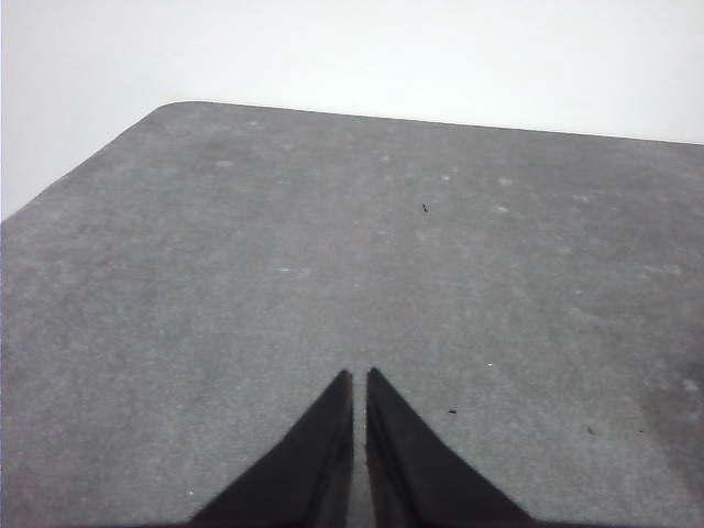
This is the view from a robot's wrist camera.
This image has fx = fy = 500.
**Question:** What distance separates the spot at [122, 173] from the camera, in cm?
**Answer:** 49.2 cm

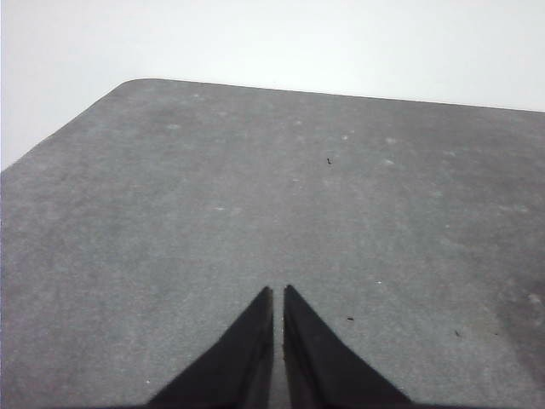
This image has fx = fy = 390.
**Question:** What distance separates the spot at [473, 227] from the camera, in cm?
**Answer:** 37.6 cm

